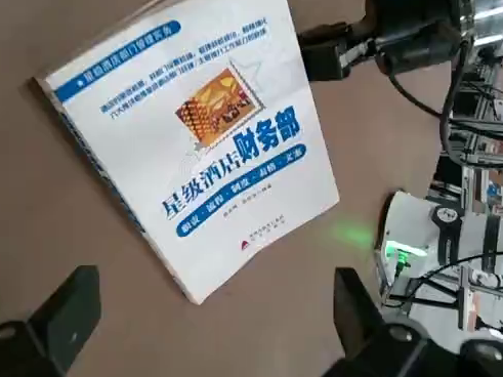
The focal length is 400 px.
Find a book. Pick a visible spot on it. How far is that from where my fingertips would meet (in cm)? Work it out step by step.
Where the fingertips would meet: at (219, 272), depth: about 15.6 cm
Book: at (187, 105), depth: about 27.8 cm
Forward = object depth - fingertip depth = 27.8 - 15.6 = 12.2 cm
Right of the fingertips: about -2.8 cm
Down from the fingertips: about -7.8 cm
Distance = sqrt(forward^2 + right^2 + down^2) = sqrt(12.2^2 + (-2.8)^2 + (-7.8)^2) = 14.7 cm
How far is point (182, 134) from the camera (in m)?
0.283
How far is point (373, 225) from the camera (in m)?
0.775
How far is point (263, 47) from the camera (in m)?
0.292
